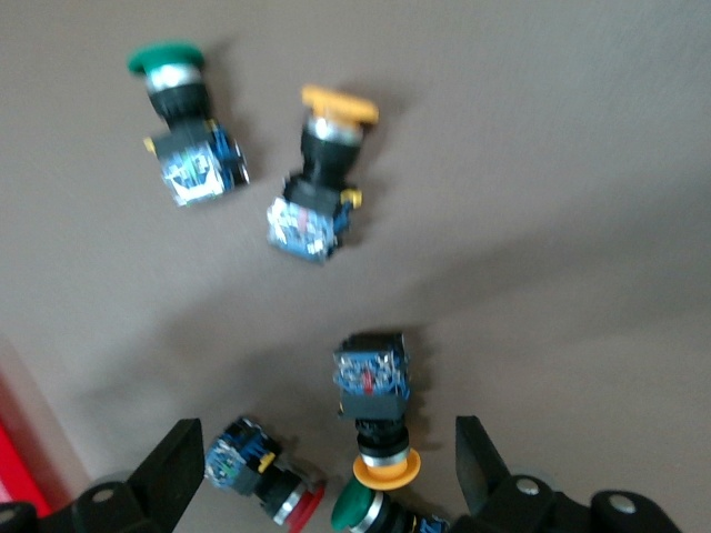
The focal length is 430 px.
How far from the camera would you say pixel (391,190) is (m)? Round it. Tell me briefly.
The depth of pixel (391,190) is 0.23m.
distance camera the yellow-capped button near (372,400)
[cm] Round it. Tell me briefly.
The yellow-capped button near (372,400) appears at a camera distance of 23cm.
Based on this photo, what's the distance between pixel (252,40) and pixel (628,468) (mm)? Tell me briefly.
In the real scene, pixel (252,40) and pixel (628,468) are separated by 303mm, point to point.
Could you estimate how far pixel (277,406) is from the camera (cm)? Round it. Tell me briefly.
Measured from the camera, pixel (277,406) is 28cm away.
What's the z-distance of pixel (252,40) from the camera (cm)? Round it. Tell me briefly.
The distance from the camera to pixel (252,40) is 23cm.
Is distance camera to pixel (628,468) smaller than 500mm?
yes
